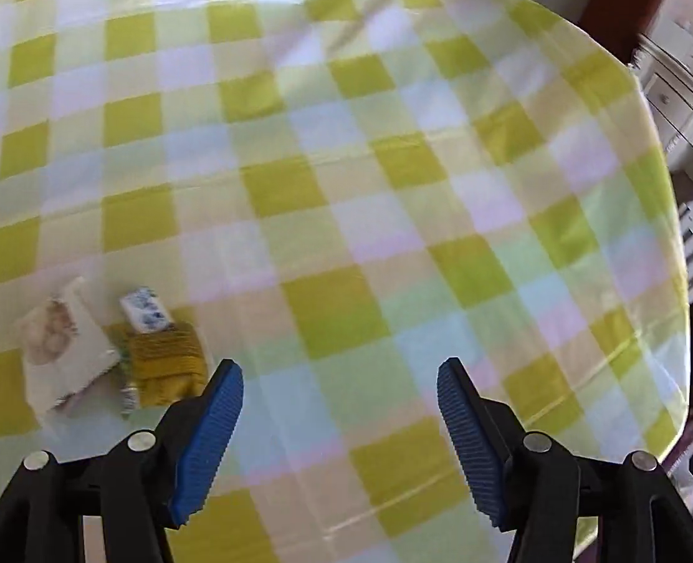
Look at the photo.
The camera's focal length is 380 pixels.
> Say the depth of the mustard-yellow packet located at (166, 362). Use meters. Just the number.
0.177
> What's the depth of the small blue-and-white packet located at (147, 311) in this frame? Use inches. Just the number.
7.7
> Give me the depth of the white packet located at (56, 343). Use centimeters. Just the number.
16.4
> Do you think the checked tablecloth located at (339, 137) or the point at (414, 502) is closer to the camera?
point at (414, 502)
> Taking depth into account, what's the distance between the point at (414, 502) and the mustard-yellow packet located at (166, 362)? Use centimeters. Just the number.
15.2
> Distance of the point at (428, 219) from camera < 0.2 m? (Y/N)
N
